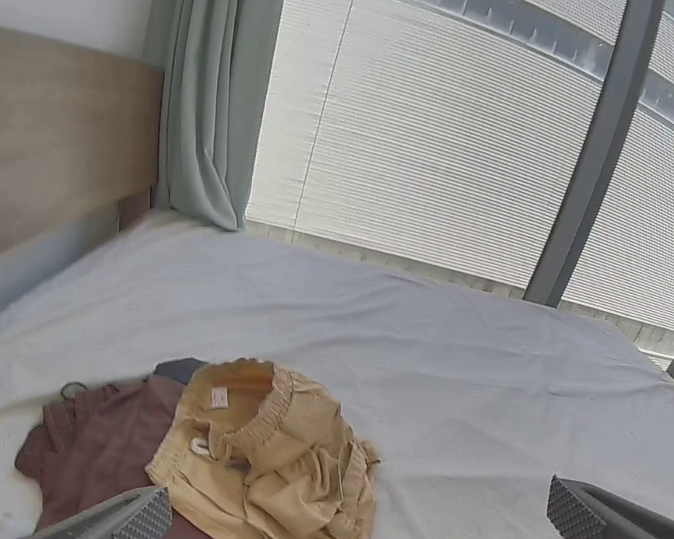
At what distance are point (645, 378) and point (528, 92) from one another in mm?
1133

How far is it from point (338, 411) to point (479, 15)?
1.47m

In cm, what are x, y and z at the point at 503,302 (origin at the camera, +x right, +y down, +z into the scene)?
(62.6, 12.2, 144.0)

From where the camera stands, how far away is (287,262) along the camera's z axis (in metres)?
1.23

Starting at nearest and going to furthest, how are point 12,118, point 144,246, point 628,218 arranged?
point 12,118 → point 144,246 → point 628,218

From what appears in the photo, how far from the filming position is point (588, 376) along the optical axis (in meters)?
1.01

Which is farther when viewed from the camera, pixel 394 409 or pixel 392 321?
pixel 392 321

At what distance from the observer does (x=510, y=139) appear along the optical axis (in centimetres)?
147.4

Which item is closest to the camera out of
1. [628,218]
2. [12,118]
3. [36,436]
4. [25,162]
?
[36,436]

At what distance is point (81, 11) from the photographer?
28.59 inches

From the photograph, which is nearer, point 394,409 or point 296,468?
point 296,468

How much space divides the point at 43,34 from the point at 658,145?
2.09 metres

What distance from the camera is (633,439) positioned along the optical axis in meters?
0.75

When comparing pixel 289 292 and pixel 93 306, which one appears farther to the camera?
pixel 289 292

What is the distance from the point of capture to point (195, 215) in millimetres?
1297

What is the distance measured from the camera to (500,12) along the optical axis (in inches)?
50.98

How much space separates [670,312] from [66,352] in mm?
2381

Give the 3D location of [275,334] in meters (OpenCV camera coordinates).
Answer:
(-0.124, 0.130, 0.808)

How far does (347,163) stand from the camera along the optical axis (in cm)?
144.3

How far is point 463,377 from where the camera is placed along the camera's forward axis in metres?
0.85

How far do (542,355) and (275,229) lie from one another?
1.01 m

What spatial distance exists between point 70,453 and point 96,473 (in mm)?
53

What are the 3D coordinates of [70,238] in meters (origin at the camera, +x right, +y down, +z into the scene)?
(-0.642, -0.080, 0.872)
